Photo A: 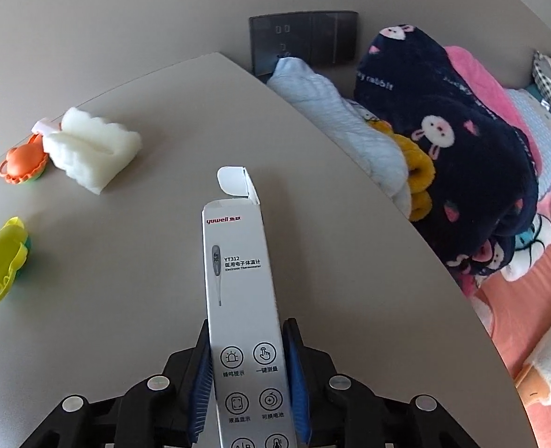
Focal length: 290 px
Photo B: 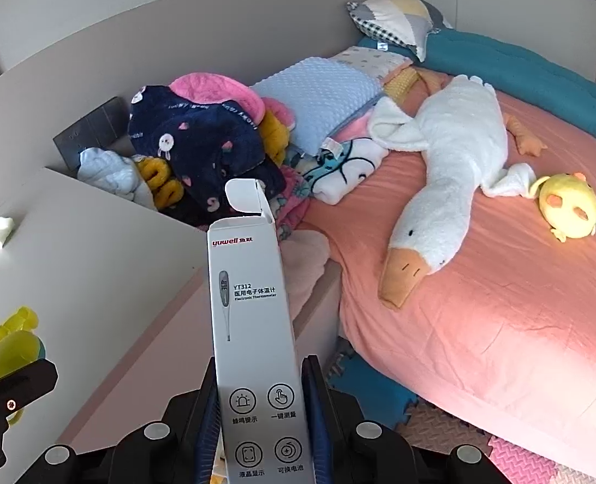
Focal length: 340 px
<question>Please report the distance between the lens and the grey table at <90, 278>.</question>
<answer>295 millimetres</answer>
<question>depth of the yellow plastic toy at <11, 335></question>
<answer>133 millimetres</answer>
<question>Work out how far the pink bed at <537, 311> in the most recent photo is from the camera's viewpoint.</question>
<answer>541 millimetres</answer>
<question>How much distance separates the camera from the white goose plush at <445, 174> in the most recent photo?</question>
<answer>672 millimetres</answer>
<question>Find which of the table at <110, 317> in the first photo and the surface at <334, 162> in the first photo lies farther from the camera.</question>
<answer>the surface at <334, 162> in the first photo</answer>
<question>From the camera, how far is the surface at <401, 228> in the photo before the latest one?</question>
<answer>158 millimetres</answer>
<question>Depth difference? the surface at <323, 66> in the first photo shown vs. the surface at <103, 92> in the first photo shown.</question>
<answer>123 millimetres</answer>
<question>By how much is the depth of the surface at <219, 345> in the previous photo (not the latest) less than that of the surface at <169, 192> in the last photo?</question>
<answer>442 millimetres</answer>
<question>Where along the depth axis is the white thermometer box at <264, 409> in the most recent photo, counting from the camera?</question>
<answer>92 millimetres</answer>
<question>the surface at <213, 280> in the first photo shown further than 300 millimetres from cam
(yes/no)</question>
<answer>no</answer>
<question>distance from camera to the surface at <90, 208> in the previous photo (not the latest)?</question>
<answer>165 millimetres</answer>
